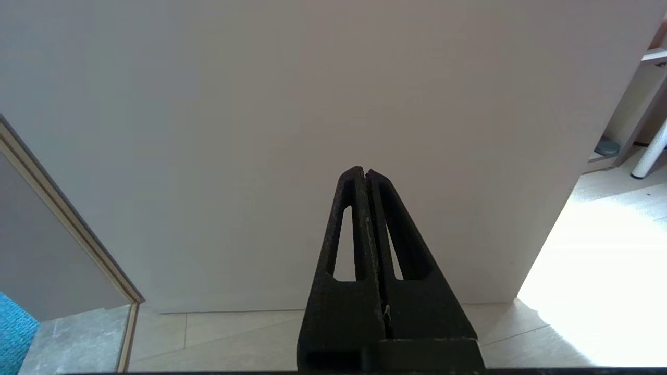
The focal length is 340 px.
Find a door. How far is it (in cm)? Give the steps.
Pixel: (260, 130)
Edges: (37, 156), (587, 156)
Size in the image = 587 − 37 = 550 px
Physical size ≈ 91.5 cm
Depth = focal length × physical size ÷ size in the image = 340 × 91.5 ÷ 550 = 56.6 cm
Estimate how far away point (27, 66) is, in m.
0.45
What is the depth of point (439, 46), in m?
0.44
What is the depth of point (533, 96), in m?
0.49
